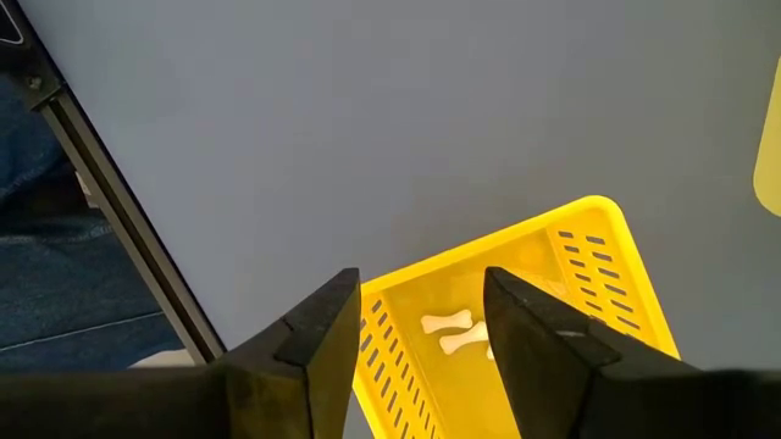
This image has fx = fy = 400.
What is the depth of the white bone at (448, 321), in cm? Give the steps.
Real size ≈ 2.4 cm
Endpoints: (423, 325), (470, 318)
Size in the image = √((470 - 423)² + (325 - 318)²) = 48 px
Depth = focal length · real size / size in the image = 400 · 2.4 / 48 = 20.0 cm
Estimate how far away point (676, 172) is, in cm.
18.2
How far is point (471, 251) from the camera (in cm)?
14.3
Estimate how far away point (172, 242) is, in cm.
22.0
